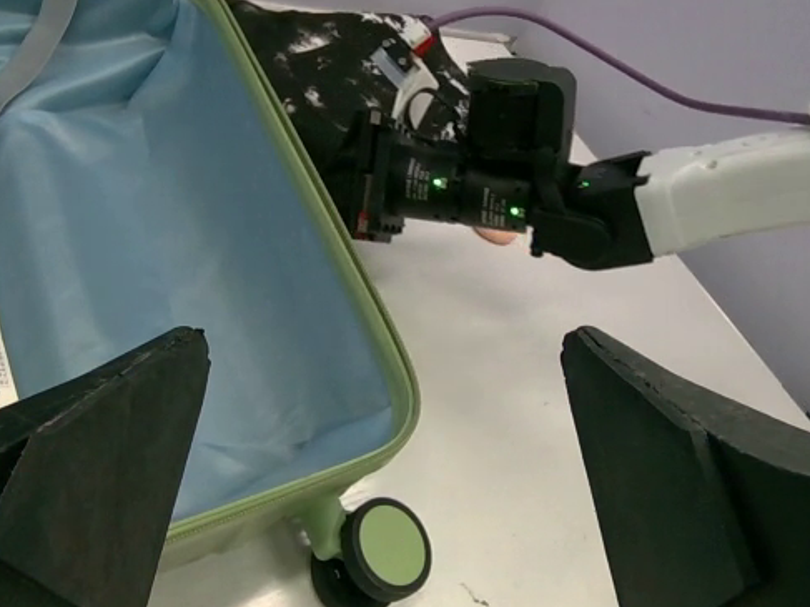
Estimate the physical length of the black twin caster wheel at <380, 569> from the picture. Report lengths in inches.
2.8 in
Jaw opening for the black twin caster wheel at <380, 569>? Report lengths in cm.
4.9 cm
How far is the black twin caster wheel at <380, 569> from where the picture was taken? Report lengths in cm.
35.5 cm
